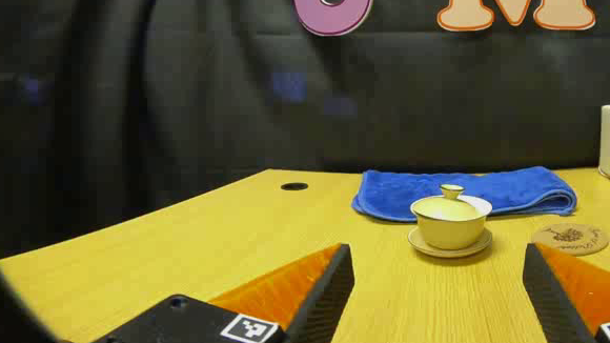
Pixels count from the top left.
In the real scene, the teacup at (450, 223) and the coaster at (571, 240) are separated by 5.7 in, point to point.
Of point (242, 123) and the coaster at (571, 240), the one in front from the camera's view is the coaster at (571, 240).
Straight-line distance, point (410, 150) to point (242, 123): 15.4 in.
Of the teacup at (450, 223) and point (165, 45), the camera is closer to the teacup at (450, 223).
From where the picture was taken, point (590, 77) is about 17.9 in away.
